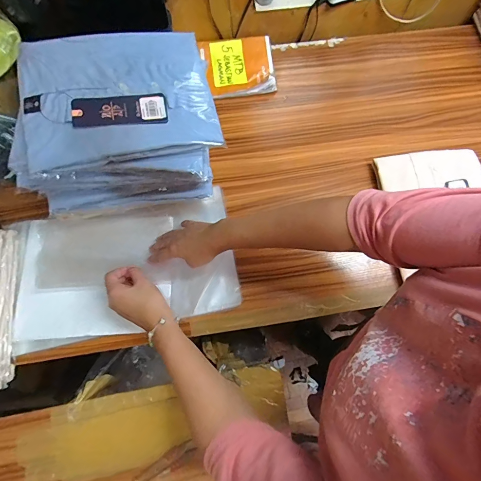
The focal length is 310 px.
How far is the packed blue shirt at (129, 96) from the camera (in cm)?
43.8
